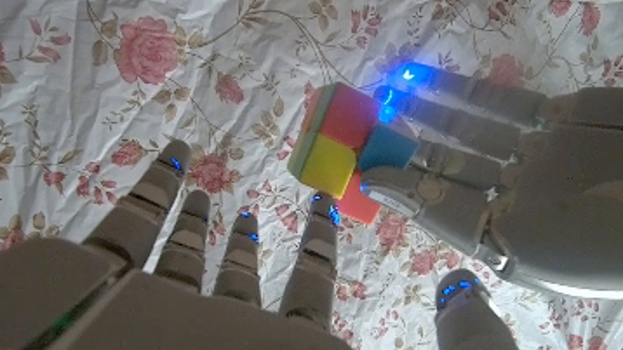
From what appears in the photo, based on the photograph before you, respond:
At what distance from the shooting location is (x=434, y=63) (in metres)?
0.666

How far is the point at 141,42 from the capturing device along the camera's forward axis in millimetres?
512

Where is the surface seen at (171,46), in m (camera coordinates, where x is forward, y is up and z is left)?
(0.530, 0.160, 0.192)

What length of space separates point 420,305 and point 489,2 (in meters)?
0.510

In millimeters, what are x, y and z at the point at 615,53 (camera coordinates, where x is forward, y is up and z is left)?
(839, 216, -591)

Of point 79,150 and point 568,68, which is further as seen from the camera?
point 568,68

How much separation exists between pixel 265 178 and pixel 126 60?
246mm

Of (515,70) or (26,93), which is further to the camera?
(515,70)

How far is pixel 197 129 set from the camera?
567 millimetres

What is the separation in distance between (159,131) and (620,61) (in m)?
0.886

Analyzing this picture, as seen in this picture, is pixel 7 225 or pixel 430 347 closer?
pixel 7 225

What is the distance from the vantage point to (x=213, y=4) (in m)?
0.541

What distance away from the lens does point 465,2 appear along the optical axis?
2.224ft

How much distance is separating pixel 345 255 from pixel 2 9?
0.576 meters

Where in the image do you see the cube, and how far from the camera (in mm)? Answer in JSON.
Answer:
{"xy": [345, 155], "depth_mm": 201}

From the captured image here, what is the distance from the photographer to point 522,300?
0.855 metres

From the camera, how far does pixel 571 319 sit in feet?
3.052

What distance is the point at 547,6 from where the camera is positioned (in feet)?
2.537
